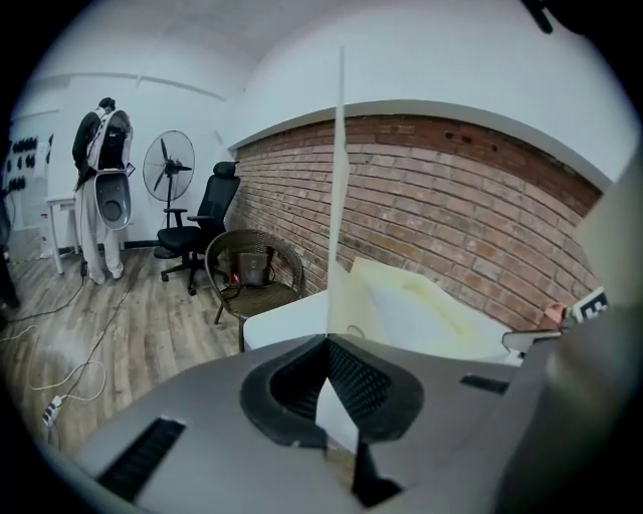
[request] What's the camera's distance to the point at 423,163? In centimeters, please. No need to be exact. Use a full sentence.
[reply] The distance between the lens and the point at 423,163 is 50 cm.
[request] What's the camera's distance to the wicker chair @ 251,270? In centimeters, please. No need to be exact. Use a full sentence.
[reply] The distance between the lens and the wicker chair @ 251,270 is 85 cm.
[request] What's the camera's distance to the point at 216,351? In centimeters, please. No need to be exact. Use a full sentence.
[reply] The distance between the lens and the point at 216,351 is 74 cm.
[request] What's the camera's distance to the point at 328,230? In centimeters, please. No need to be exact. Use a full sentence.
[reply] The distance between the lens and the point at 328,230 is 83 cm.
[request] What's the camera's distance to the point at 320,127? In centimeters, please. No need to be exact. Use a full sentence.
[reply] The distance between the lens and the point at 320,127 is 80 cm.
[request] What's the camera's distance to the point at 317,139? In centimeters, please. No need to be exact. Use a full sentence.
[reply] The distance between the lens and the point at 317,139 is 82 cm.
